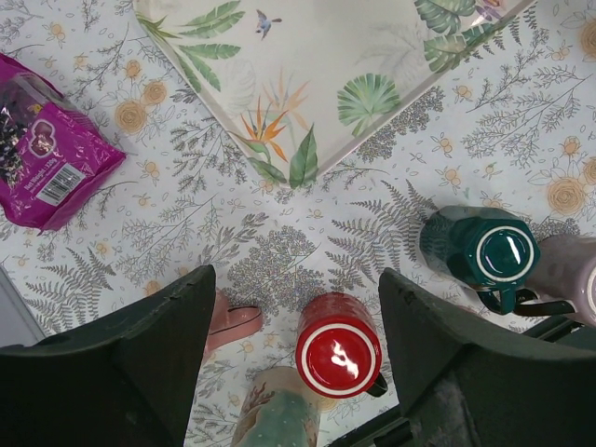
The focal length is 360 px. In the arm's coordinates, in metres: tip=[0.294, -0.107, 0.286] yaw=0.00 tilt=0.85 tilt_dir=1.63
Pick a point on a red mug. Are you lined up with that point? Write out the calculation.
Red mug: at (338, 346)
Spot straight below the gripper: (313, 240)
Offset right in the image ~ 0.027 m
Offset up in the image ~ -0.095 m
Image right, in the arm's axes = (cos(yaw), sin(yaw)) = (cos(0.00), sin(0.00)) = (1.000, 0.000)
Image up, in the arm's axes = (-sin(yaw), cos(yaw)) = (0.000, 1.000)
Move = offset right * image right + offset up * image up = 0.027 * (1.000, 0.000) + (-0.095) * (0.000, 1.000) = (0.027, -0.095) m
Goal = tip + move = (0.294, -0.107) + (0.027, -0.095) = (0.321, -0.202) m
Distance to move = sqrt(0.027**2 + (-0.095)**2) = 0.099 m
Lined up (within 0.02 m)? 0.099 >= 0.02, so no
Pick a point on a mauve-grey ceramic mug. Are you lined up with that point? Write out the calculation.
Mauve-grey ceramic mug: at (562, 281)
Spot straight below the gripper: (313, 240)
Offset right in the image ~ 0.240 m
Offset up in the image ~ -0.033 m
Image right, in the arm's axes = (cos(yaw), sin(yaw)) = (cos(0.00), sin(0.00)) = (1.000, 0.000)
Image up, in the arm's axes = (-sin(yaw), cos(yaw)) = (0.000, 1.000)
Move = offset right * image right + offset up * image up = 0.240 * (1.000, 0.000) + (-0.033) * (0.000, 1.000) = (0.240, -0.033) m
Goal = tip + move = (0.294, -0.107) + (0.240, -0.033) = (0.534, -0.140) m
Distance to move = sqrt(0.240**2 + (-0.033)**2) = 0.242 m
Lined up (within 0.02 m)? 0.242 >= 0.02, so no
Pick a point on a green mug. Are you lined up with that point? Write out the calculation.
Green mug: at (480, 246)
Spot straight below the gripper: (313, 240)
Offset right in the image ~ 0.143 m
Offset up in the image ~ 0.003 m
Image right, in the arm's axes = (cos(yaw), sin(yaw)) = (cos(0.00), sin(0.00)) = (1.000, 0.000)
Image up, in the arm's axes = (-sin(yaw), cos(yaw)) = (0.000, 1.000)
Move = offset right * image right + offset up * image up = 0.143 * (1.000, 0.000) + 0.003 * (0.000, 1.000) = (0.143, 0.003) m
Goal = tip + move = (0.294, -0.107) + (0.143, 0.003) = (0.437, -0.104) m
Distance to move = sqrt(0.143**2 + 0.003**2) = 0.143 m
Lined up (within 0.02 m)? 0.143 >= 0.02, so no
